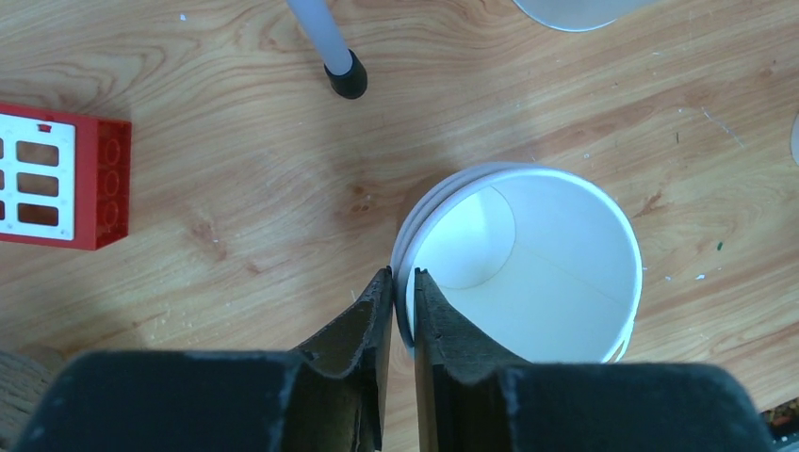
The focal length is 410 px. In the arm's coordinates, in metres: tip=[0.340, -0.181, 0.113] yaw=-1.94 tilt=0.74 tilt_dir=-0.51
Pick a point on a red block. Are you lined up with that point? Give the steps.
Red block: pixel (65, 151)
Spot straight below the gripper: (381, 231)
Error right in the picture ≈ -0.148 m
Error up in the picture ≈ 0.045 m
Picture right, in the arm's axes = (cos(yaw), sin(yaw)) = (cos(-1.94), sin(-1.94)) = (-0.361, -0.933)
Picture up, in the arm's axes = (-sin(yaw), cos(yaw)) = (0.933, -0.361)
Move = error right · picture right + error up · picture up = -0.148 · (-0.361, -0.933) + 0.045 · (0.933, -0.361) = (0.095, 0.122) m
New position = tip + move = (0.340, -0.181) + (0.095, 0.122) = (0.435, -0.059) m
Distance to move = √(0.095² + 0.122²) = 0.155 m
Lined up (within 0.02 m)? 0.155 ≥ 0.02, so no
